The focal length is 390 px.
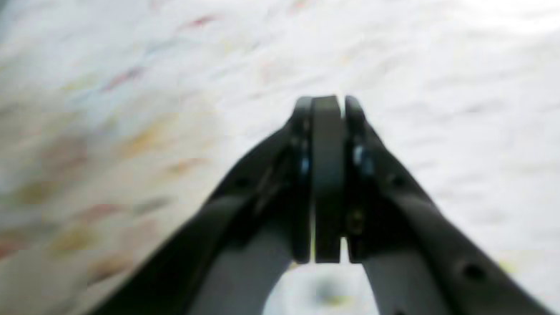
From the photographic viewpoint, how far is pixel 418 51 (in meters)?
0.227

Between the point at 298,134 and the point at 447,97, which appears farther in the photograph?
the point at 447,97

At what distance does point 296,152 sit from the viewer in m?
0.098

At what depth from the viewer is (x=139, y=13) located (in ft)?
0.844

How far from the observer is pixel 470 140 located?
0.201 meters

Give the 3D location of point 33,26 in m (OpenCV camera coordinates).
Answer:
(-0.154, -0.082, 0.260)

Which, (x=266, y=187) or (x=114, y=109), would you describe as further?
(x=114, y=109)

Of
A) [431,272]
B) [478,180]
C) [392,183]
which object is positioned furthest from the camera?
[478,180]

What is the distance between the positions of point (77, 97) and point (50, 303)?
0.112 meters

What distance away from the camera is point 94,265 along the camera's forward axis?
0.200 metres

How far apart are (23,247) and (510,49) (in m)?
0.286

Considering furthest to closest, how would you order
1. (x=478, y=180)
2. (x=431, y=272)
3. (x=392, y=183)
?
(x=478, y=180), (x=392, y=183), (x=431, y=272)

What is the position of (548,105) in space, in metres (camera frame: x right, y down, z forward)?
(0.152, -0.029, 0.203)

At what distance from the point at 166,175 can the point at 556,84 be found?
0.741ft

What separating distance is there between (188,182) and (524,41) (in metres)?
0.214

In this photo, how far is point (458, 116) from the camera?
20.8 centimetres

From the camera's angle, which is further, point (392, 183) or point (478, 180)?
point (478, 180)

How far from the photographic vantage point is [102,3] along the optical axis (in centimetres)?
26.3

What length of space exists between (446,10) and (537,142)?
10.0 cm

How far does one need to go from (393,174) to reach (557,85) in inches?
7.31

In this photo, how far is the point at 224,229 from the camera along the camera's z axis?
0.075 m

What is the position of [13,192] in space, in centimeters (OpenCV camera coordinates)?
(-13.7, 1.8, 21.8)

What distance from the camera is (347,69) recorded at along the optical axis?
0.747 feet
